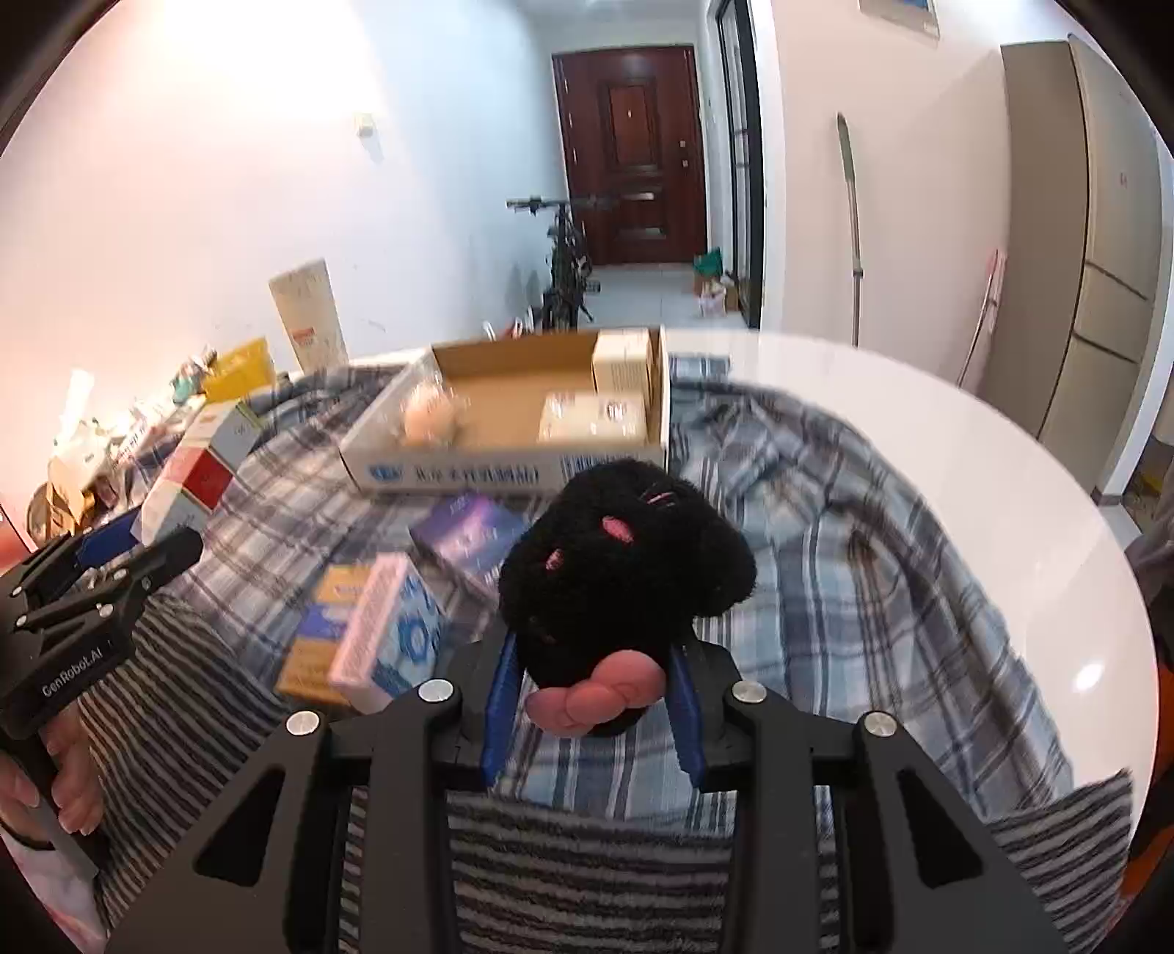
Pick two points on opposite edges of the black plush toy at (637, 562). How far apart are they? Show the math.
True size ≈ 6.0 cm
Endpoints: (535, 681), (699, 492)
Apparent size = √((699 - 535)² + (681 - 492)²) = 250 px
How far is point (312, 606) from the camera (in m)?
0.21
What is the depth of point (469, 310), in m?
1.84
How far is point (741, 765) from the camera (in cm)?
6.2
